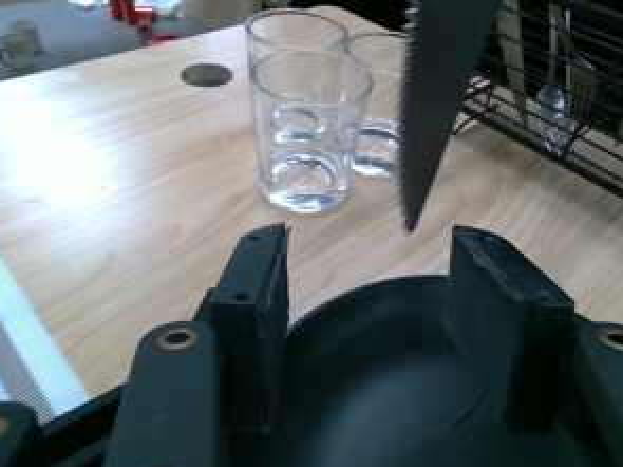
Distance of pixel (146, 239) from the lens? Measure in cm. I'd estimate 28.6 centimetres.
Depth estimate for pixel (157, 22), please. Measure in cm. I'd say 218.2 centimetres.
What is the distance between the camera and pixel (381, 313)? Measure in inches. Depth: 8.7 inches.
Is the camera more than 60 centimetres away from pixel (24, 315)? No.
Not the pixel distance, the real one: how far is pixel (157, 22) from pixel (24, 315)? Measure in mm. Straight line: 2274 millimetres.
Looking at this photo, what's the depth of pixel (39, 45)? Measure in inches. The depth is 72.1 inches.
